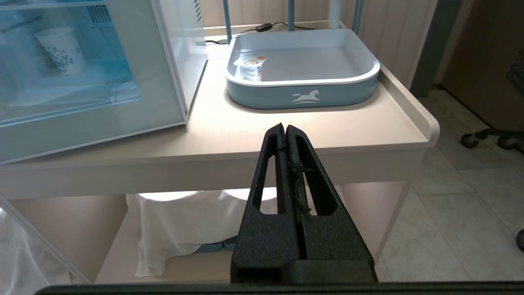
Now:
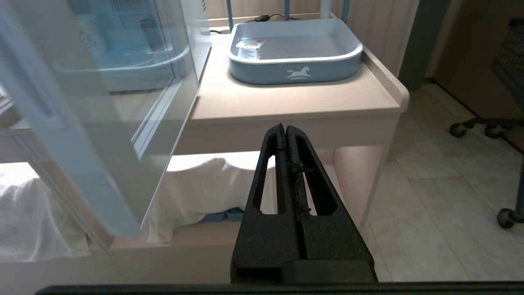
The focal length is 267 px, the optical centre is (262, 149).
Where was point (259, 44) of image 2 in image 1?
[261, 61]
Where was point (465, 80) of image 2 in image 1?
[475, 88]
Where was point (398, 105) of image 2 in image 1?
[425, 139]
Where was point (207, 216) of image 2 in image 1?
[203, 246]
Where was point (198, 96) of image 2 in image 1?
[188, 124]
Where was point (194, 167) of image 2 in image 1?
[187, 196]
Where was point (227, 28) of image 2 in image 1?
[226, 37]
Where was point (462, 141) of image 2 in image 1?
[474, 153]
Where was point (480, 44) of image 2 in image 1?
[493, 50]
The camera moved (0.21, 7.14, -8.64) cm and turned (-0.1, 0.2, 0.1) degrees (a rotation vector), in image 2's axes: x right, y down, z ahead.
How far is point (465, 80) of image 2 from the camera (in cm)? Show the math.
In image 1: (475, 88)
Lens distortion: small
With the camera's turn undone = (475, 88) rotated by (0.1, -0.2, -0.1) degrees = (473, 87)
Shift in x = 473 - 465 = 8 px, too small to triangulate
Depth ~ 205.6 cm
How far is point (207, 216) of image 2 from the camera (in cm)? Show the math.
In image 1: (203, 246)
Lens distortion: small
With the camera's turn undone = (203, 246) rotated by (0.1, -0.2, -0.1) degrees = (202, 246)
Shift in y = 246 - 216 = 30 px
Pixels from centre = 246 - 149 = 97 px
Depth = (focal length * move down - pixels from centre * move ahead) / shift = (267 * 7.14 - 97 * (-8.64)) / 30 = (1906.38 - (-838.08)) / 30 = 2744.46 / 30 = 91.5 cm
